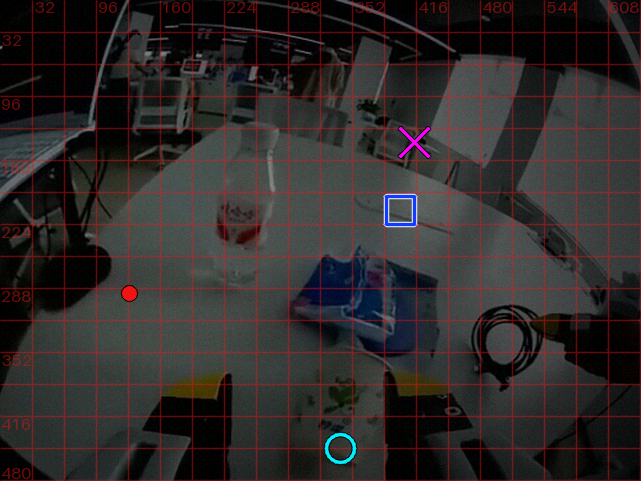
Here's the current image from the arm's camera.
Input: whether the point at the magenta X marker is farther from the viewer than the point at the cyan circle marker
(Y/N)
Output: Y
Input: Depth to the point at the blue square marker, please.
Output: The depth is 25.7 inches.
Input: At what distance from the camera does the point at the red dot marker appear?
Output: About 8.7 inches from the camera.
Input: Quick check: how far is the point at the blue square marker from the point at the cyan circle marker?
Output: Roughly 23.5 inches in a straight line.
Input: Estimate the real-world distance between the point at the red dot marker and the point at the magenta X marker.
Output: That's roughly 144.1 inches.
